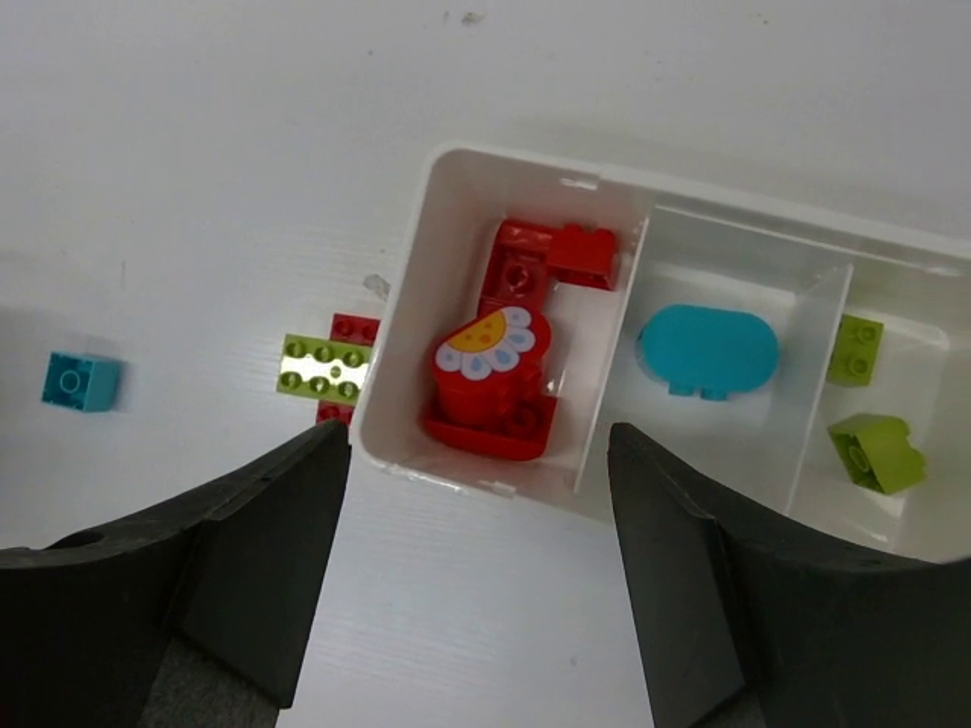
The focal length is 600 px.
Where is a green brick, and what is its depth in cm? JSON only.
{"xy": [322, 370], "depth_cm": 30.8}
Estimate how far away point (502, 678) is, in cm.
32.3
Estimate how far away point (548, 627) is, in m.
0.321
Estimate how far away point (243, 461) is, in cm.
35.3
